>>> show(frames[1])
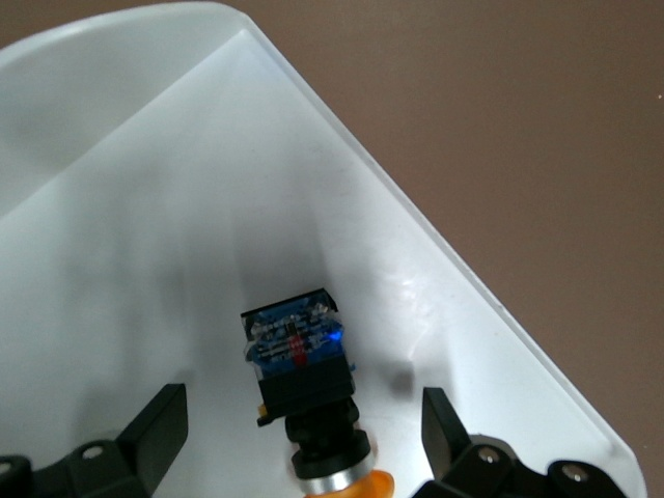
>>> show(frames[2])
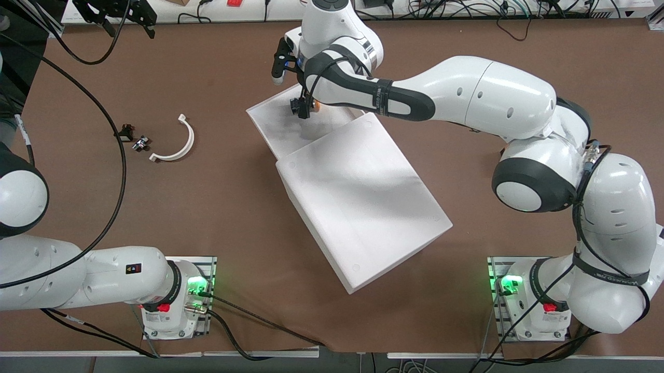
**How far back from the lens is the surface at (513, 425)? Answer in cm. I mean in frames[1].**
17.0

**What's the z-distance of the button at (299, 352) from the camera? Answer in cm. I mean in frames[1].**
14.7

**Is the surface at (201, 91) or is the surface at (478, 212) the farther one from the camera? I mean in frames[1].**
surface at (478, 212)

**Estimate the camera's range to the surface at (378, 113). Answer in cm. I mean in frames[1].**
37.8

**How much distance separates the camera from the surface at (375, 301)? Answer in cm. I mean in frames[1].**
17.5

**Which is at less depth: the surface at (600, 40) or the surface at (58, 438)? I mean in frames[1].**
surface at (58, 438)

